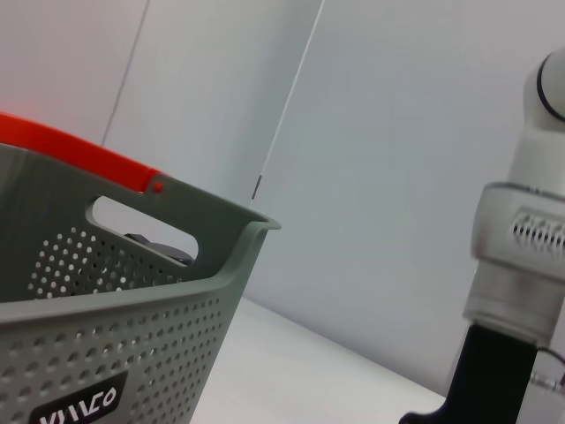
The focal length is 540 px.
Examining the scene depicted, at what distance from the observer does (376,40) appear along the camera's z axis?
86.2 cm

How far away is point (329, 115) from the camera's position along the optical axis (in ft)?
2.882

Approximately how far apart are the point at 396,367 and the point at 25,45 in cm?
66.6

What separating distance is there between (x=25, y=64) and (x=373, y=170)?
1.791 ft

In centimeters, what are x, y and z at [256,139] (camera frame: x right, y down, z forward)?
(-3.2, -12.2, 85.5)

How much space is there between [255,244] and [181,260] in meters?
0.169

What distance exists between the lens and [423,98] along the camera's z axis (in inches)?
32.97

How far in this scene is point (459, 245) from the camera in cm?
81.6

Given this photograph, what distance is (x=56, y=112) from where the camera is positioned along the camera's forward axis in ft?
1.622

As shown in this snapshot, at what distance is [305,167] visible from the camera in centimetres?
88.8

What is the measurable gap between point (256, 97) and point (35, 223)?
0.430 metres

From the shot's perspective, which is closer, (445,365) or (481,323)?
(481,323)

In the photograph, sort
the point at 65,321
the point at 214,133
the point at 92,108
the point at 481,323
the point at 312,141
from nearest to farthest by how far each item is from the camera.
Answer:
the point at 65,321
the point at 481,323
the point at 92,108
the point at 214,133
the point at 312,141

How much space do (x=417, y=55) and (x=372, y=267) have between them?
0.338 m

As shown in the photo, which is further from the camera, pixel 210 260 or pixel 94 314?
pixel 210 260

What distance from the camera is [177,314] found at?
286 millimetres

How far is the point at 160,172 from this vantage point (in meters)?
0.443

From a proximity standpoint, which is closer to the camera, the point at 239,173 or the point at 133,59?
the point at 133,59

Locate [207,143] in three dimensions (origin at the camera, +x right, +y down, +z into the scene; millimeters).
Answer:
(-95, -98, 733)

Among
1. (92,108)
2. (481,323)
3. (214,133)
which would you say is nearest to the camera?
(481,323)

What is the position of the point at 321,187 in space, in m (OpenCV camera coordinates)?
(0.074, -0.045, 0.878)

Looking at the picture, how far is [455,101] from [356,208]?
22.2cm

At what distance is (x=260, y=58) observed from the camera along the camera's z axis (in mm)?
784
